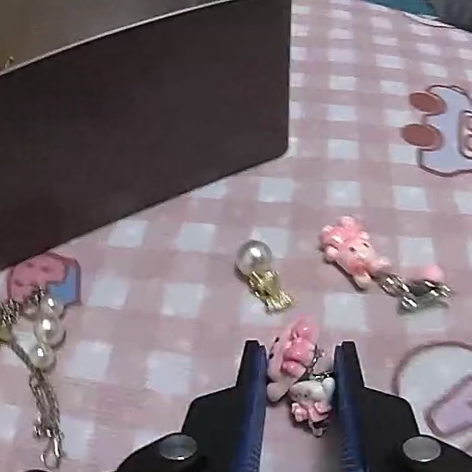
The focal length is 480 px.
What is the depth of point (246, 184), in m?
0.172
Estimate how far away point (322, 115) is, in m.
0.200
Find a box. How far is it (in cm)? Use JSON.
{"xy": [83, 93], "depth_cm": 11.9}
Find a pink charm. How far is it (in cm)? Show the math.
Position in the image: (346, 247)
Edges: (327, 226), (375, 274)
Apparent size = √((375 − 327)² + (274 − 226)²) = 68 px
Physical size ≈ 2.2 cm
Distance = focal length × physical size ÷ apparent size = 480 × 2.2 ÷ 68 = 15.5 cm
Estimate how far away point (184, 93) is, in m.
0.139
